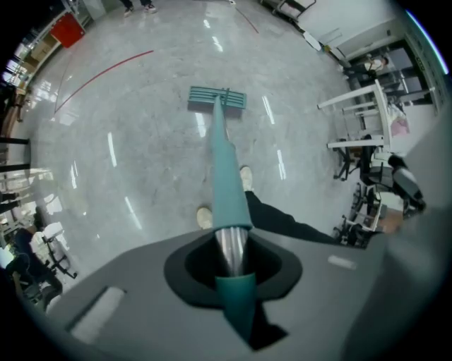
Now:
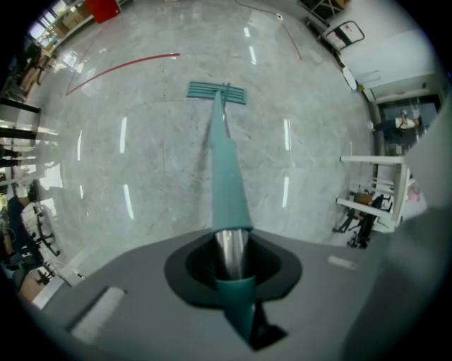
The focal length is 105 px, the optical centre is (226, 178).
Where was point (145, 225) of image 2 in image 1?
[149, 193]
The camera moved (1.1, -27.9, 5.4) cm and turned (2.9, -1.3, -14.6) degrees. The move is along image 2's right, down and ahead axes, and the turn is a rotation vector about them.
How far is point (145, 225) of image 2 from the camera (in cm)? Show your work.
Match in image 1: (149, 193)
Lens distortion: too large to triangulate
Depth by eye ≈ 50.8 cm
